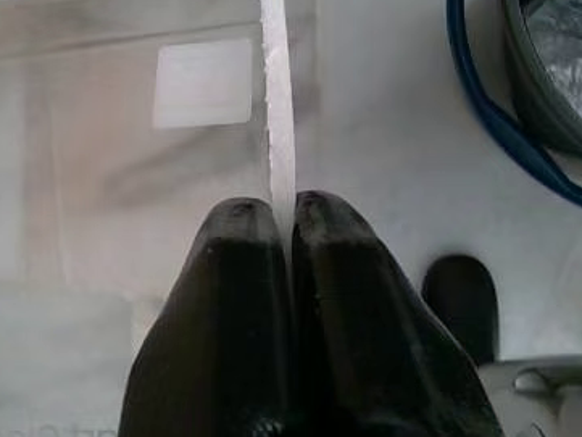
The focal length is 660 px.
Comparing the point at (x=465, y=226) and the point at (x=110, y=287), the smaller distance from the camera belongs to the point at (x=110, y=287).
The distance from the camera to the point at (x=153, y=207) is 13.5 cm.
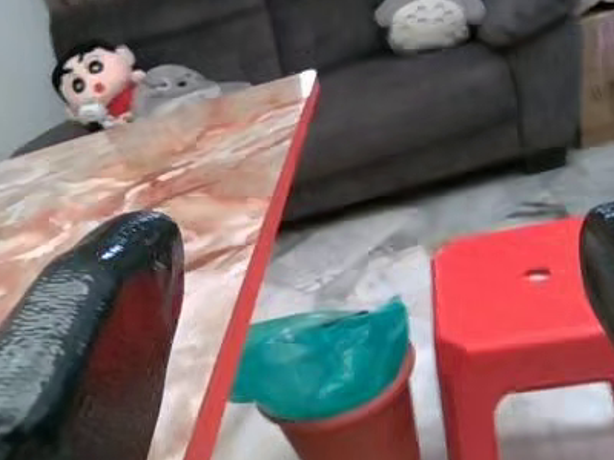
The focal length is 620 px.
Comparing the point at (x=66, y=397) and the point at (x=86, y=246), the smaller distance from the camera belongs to the point at (x=66, y=397).
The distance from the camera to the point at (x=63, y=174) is 71.0 cm.
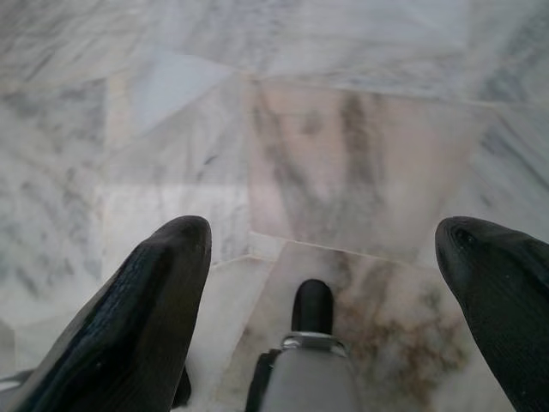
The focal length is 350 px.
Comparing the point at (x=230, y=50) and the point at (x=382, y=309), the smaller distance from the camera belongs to the point at (x=382, y=309).
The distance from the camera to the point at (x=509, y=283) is 6.8 cm.
